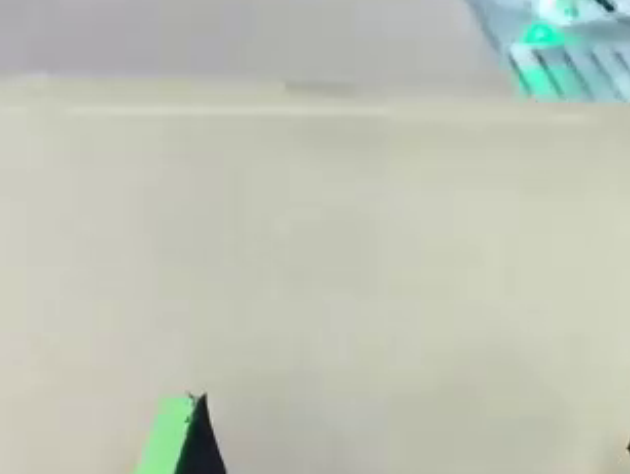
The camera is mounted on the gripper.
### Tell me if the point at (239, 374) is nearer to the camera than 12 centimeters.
No

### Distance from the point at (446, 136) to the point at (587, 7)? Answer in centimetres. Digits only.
60.6

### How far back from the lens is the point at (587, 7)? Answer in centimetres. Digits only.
71.0

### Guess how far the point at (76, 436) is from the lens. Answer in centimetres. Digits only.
16.0

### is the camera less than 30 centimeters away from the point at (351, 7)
No

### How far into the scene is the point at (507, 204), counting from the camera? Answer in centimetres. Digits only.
18.9

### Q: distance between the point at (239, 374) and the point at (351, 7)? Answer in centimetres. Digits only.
35.2

